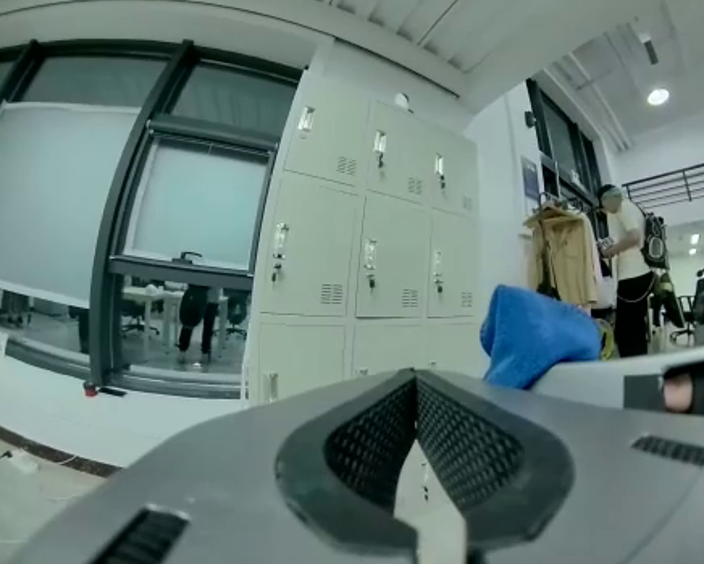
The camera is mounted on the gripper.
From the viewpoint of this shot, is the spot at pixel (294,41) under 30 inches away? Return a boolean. false
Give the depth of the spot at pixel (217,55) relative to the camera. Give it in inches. about 52.8 inches
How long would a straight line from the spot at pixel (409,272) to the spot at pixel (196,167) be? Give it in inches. about 57.3 inches
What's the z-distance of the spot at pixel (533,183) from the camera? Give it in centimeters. about 191.5 centimeters
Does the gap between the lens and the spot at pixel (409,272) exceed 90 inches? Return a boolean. false
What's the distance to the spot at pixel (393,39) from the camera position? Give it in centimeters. about 131.2 centimeters
